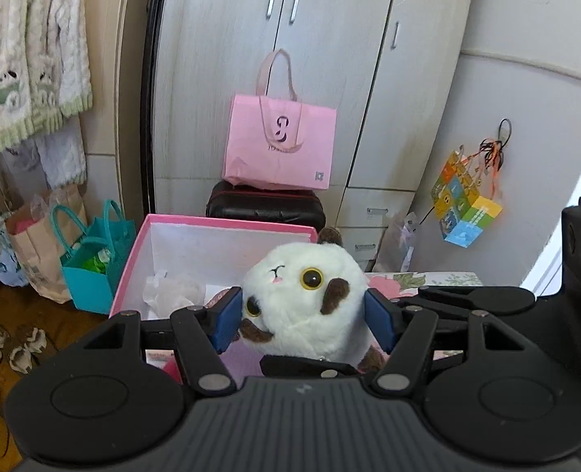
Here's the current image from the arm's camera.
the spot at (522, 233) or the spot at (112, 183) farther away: The spot at (112, 183)
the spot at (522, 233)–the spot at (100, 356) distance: 0.947 m
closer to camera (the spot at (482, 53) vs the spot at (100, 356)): The spot at (100, 356)
